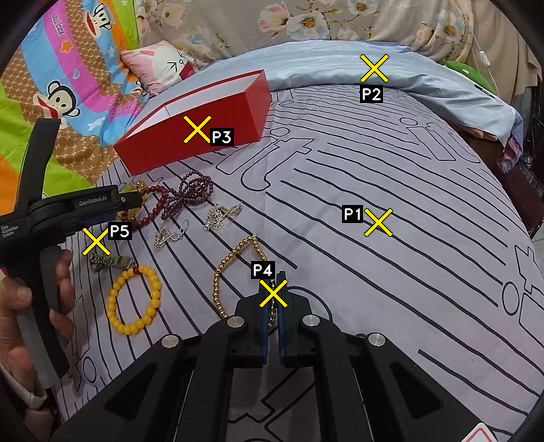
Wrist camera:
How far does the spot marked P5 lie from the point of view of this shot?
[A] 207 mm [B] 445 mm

[A]

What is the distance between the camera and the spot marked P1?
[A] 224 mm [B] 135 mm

[B]

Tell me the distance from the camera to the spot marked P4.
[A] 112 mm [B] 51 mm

[A]

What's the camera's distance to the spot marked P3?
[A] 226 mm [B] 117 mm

[A]

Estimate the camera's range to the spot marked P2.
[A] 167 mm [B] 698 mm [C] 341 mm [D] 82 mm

[C]

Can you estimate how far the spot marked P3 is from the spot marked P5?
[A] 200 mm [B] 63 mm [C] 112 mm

[A]

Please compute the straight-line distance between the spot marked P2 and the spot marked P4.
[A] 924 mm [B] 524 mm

[B]

